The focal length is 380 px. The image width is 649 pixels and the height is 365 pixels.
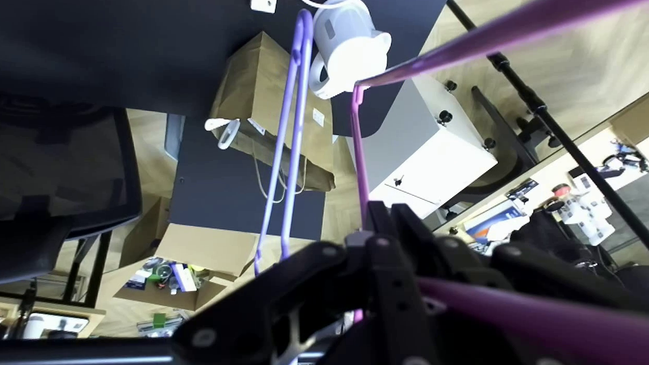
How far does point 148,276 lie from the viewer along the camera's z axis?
7.912 feet

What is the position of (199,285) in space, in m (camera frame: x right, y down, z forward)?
(-0.824, 0.680, 2.508)

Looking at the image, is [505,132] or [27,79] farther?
[505,132]

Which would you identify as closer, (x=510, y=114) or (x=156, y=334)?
(x=510, y=114)

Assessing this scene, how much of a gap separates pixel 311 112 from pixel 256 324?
80.1cm

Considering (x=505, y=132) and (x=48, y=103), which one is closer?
(x=48, y=103)

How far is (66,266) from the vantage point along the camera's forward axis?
2.588 metres

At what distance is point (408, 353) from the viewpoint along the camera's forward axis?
0.237 feet

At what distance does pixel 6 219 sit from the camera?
2.944 ft

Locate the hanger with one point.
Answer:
(358, 137)

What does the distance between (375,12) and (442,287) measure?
0.891 m

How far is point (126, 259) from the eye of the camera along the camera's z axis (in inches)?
92.87

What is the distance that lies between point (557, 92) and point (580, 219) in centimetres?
84.6

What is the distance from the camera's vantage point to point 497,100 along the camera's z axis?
218.2cm

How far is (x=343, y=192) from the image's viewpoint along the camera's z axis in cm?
255.4

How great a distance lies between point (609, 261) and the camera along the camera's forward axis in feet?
5.979

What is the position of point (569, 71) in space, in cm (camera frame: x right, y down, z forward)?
(135.2, -61.2, 211.9)

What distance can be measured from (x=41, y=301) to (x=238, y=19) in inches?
56.62
